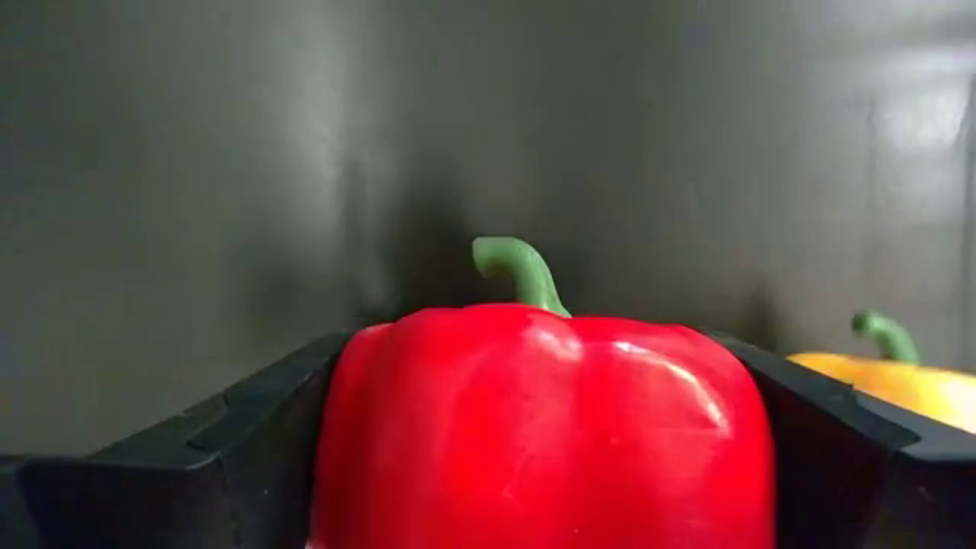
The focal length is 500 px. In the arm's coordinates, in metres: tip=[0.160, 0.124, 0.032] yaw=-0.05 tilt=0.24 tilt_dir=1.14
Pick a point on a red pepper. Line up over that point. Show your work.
Red pepper: at (545, 420)
Going straight down, the gripper lands at: (539, 360)
Error right in the picture ≈ -0.007 m
Error up in the picture ≈ 0.005 m, ignoring height (the point only appears below the landing spot because of the viewpoint)
Picture right, in the arm's axes = (cos(yaw), sin(yaw)) = (cos(-0.05), sin(-0.05)) = (0.999, -0.050)
Picture up, in the arm's axes = (-sin(yaw), cos(yaw)) = (0.050, 0.999)
Move = error right · picture right + error up · picture up = -0.007 · (0.999, -0.050) + 0.005 · (0.050, 0.999) = (-0.007, 0.005) m
Target = tip + move = (0.160, 0.124) + (-0.007, 0.005) = (0.153, 0.129) m
Length of the move = √((-0.007)² + 0.005²) = 0.009 m
Lined up to begin with (within 0.02 m)? 0.009 < 0.02, so yes
